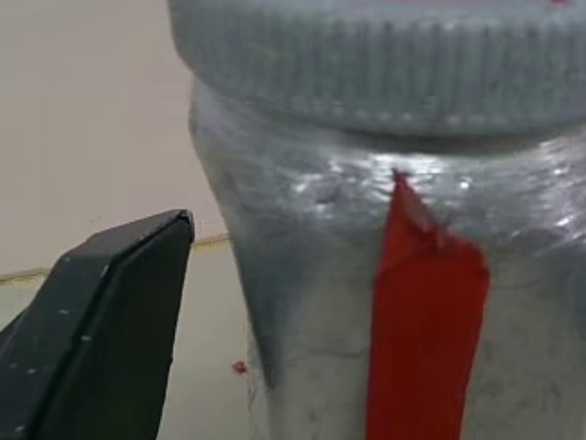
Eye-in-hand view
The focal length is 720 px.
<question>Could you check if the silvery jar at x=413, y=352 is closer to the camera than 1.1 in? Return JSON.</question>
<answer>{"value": false}</answer>
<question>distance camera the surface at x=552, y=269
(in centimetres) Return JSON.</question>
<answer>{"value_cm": 6.6}</answer>
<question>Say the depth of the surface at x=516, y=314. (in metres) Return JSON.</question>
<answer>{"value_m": 0.066}</answer>
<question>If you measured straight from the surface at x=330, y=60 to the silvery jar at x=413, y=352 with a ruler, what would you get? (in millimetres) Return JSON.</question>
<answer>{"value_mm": 27}</answer>
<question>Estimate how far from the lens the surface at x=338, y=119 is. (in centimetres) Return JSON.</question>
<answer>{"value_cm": 5.8}</answer>
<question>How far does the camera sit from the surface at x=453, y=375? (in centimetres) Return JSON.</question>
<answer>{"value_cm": 6.6}</answer>
